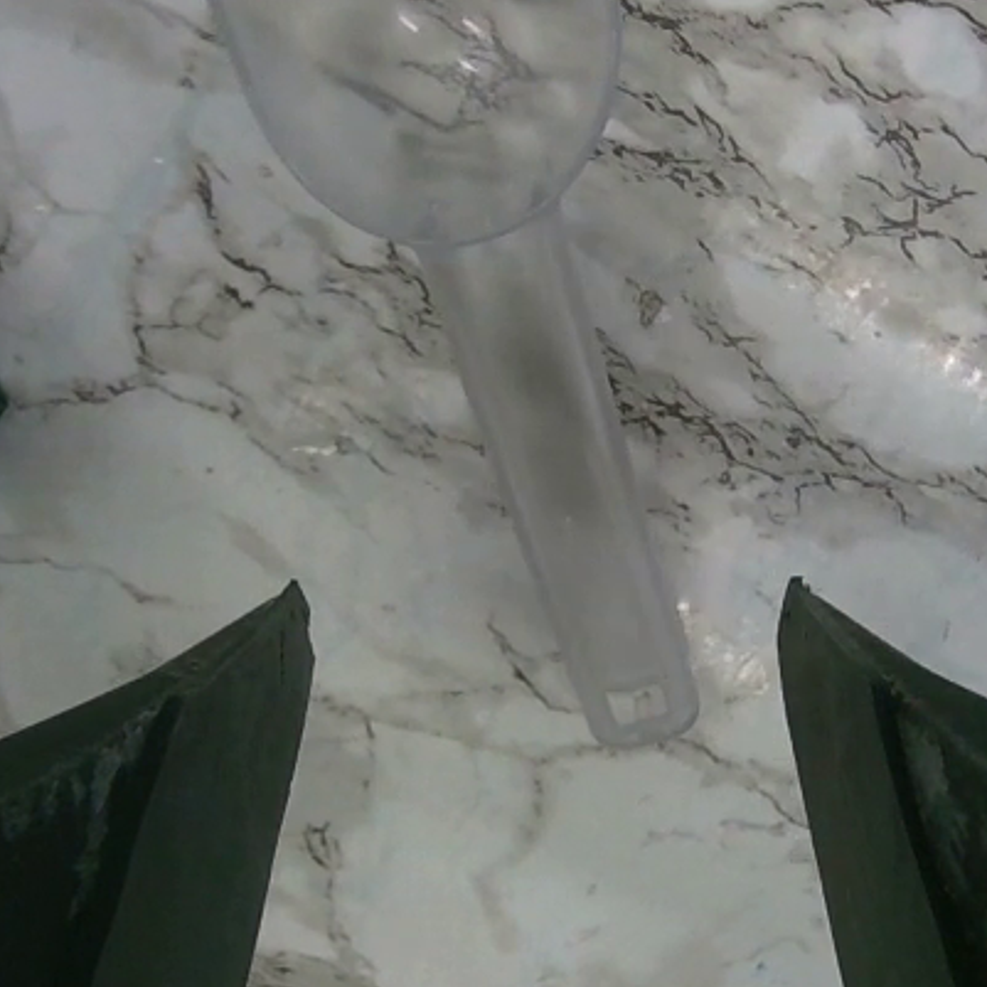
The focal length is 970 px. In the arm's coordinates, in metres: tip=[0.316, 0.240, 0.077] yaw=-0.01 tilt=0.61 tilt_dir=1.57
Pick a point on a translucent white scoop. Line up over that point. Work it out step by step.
Translucent white scoop: pixel (424, 40)
Where the gripper would land: (556, 505)
Error right in the image ~ -0.024 m
Error up in the image ~ 0.093 m
Image right, in the arm's axes = (cos(yaw), sin(yaw)) = (cos(-0.01), sin(-0.01)) = (1.000, -0.010)
Image up, in the arm's axes = (-sin(yaw), cos(yaw)) = (0.010, 1.000)
Move = error right * image right + error up * image up = -0.024 * (1.000, -0.010) + 0.093 * (0.010, 1.000) = (-0.023, 0.093) m
Goal = tip + move = (0.316, 0.240) + (-0.023, 0.093) = (0.293, 0.333) m
Length of the move = sqrt((-0.023)**2 + 0.093**2) = 0.096 m
Lined up to begin with (within 0.02 m)? 0.096 >= 0.02, so no
